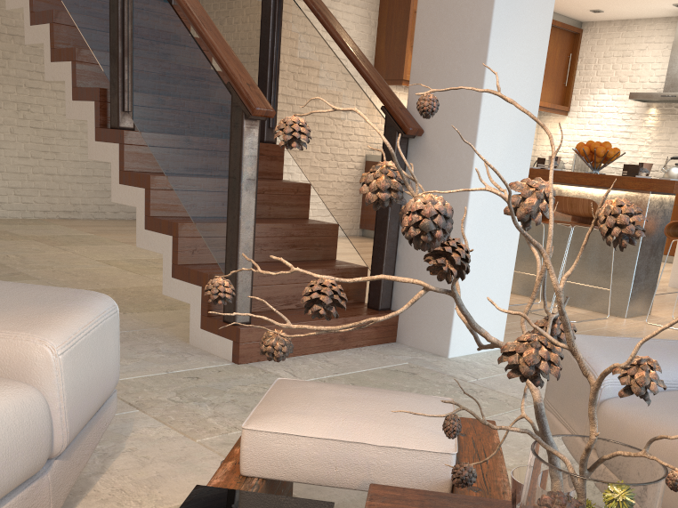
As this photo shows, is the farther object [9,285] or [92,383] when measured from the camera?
[9,285]

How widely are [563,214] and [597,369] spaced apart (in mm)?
4033

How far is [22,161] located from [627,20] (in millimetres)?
7453

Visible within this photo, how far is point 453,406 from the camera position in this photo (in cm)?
165

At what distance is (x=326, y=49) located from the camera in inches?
168

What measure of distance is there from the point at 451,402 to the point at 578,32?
11.0m

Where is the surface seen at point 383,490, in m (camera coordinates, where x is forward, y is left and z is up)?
(1.21, -0.07, -0.38)

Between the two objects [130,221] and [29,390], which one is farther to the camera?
[130,221]

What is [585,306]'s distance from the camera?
5516 millimetres

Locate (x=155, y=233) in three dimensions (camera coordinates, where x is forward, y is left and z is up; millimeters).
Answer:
(3763, 868, 90)

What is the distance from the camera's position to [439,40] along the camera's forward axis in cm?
378

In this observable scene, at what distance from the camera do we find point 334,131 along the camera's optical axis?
4225 mm

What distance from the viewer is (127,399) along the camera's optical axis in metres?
2.73

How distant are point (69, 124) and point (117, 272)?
140 inches

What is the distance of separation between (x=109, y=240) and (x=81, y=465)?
5.45 meters

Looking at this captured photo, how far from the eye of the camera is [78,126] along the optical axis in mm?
8466

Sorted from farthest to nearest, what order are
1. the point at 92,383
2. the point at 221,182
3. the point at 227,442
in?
the point at 221,182 > the point at 227,442 > the point at 92,383

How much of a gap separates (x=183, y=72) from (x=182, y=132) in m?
0.25

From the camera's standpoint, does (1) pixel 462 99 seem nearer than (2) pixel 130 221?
Yes

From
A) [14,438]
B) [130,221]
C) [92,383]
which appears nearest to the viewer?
[14,438]

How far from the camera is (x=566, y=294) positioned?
5.63 metres

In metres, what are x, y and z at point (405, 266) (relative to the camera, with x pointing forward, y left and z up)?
(3.95, -0.33, -0.07)

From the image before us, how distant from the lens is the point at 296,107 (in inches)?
175
